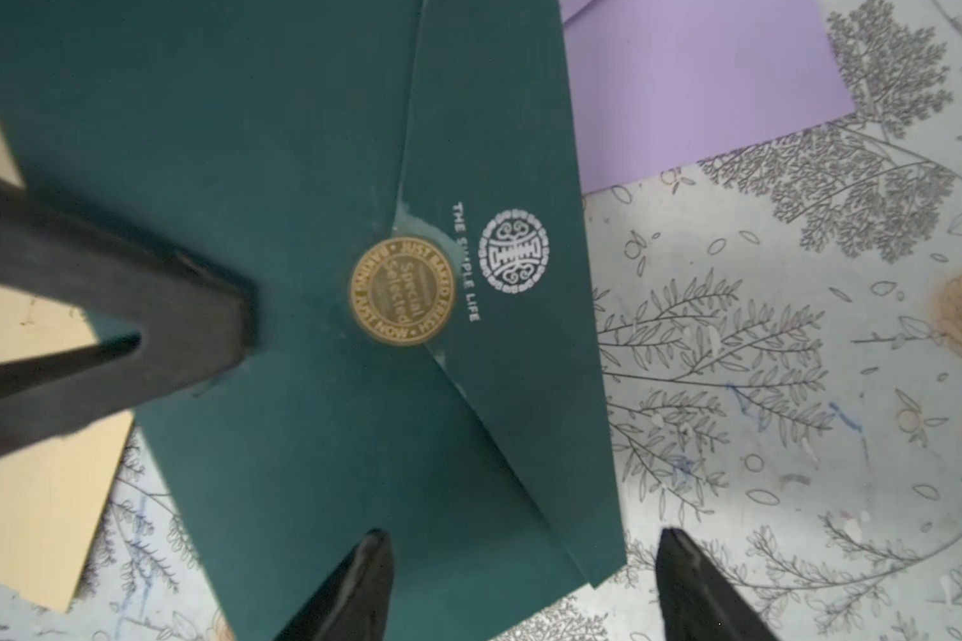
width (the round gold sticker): 24 mm
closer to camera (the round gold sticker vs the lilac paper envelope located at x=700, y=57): the round gold sticker
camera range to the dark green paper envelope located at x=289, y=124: 88 mm
